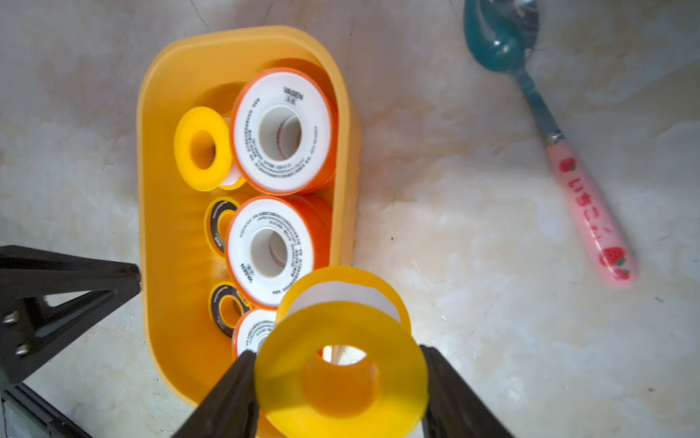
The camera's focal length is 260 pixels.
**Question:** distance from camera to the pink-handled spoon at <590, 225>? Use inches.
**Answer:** ~5.9 in

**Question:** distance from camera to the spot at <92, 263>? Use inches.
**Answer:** ~7.4 in

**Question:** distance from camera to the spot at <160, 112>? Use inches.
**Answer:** ~7.5 in

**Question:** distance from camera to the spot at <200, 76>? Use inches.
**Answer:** ~7.6 in

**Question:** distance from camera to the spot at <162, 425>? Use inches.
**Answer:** ~12.8 in

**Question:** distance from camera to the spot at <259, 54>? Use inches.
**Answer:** ~6.6 in

